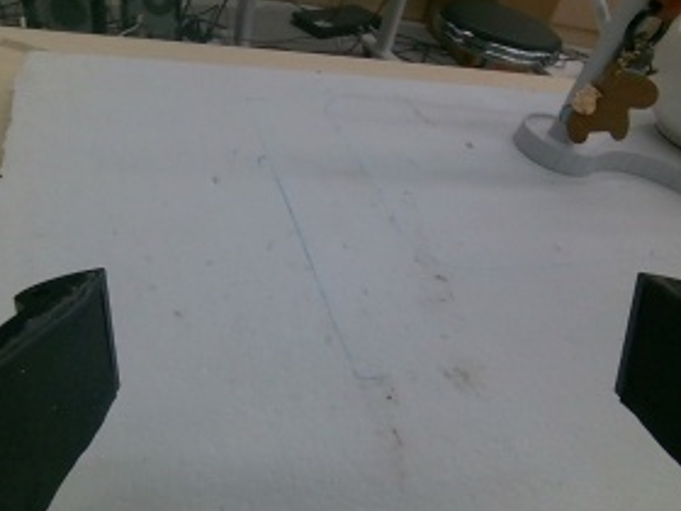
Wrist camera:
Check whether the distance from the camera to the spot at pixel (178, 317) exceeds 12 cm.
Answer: yes
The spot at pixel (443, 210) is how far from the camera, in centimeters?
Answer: Approximately 29.6 cm.
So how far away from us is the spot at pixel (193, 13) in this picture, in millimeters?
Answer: 2006 mm or so.
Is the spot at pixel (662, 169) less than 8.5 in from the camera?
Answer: no
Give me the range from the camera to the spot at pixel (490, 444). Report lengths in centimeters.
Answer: The spot at pixel (490, 444) sits about 19.1 cm away.
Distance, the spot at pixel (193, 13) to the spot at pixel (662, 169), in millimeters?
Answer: Close to 2006 mm.
